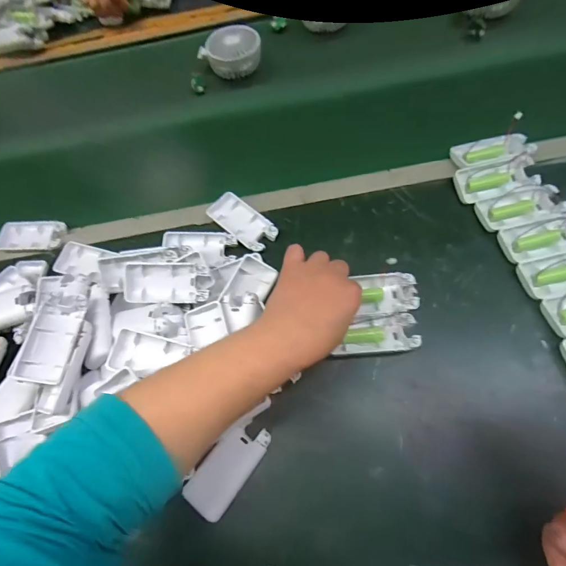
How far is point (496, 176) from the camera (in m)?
0.442
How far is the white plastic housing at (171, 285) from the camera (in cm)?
41.3
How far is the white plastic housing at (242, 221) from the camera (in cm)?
47.0
